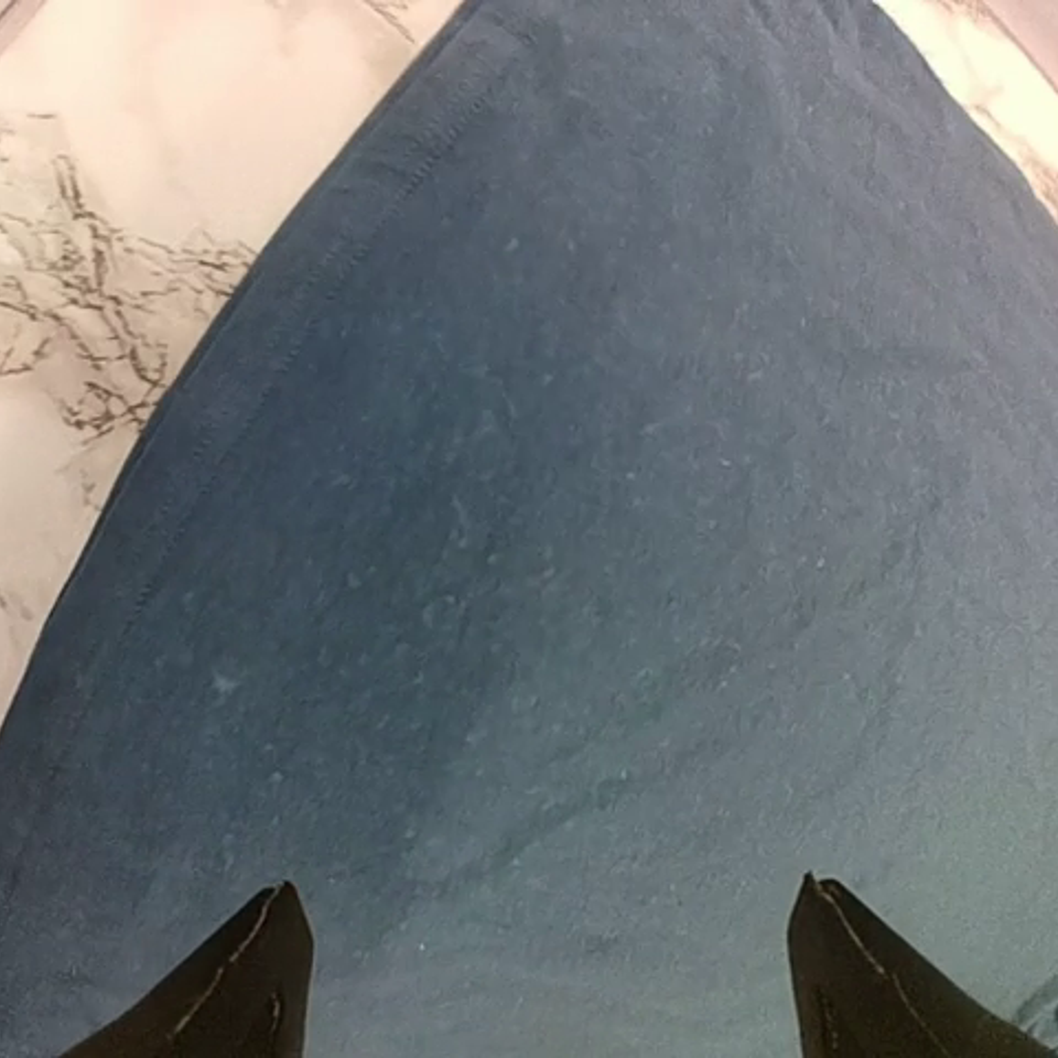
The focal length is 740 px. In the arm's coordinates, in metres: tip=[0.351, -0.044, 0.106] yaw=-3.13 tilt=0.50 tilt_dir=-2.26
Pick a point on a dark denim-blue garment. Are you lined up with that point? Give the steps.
Dark denim-blue garment: at (668, 505)
Where the gripper would land: (420, 729)
Error right in the picture: about 0.074 m
Error up in the picture: about 0.057 m
Picture right, in the arm's axes = (cos(yaw), sin(yaw)) = (cos(-3.13), sin(-3.13)) = (-1.000, -0.012)
Picture up, in the arm's axes = (-sin(yaw), cos(yaw)) = (0.012, -1.000)
Move = error right * picture right + error up * picture up = 0.074 * (-1.000, -0.012) + 0.057 * (0.012, -1.000) = (-0.073, -0.058) m
Target = tip + move = (0.351, -0.044) + (-0.073, -0.058) = (0.278, -0.102) m
Distance to move = sqrt((-0.073)^2 + (-0.058)^2) = 0.093 m
Lined up (within 0.02 m)? 0.093 >= 0.02, so no
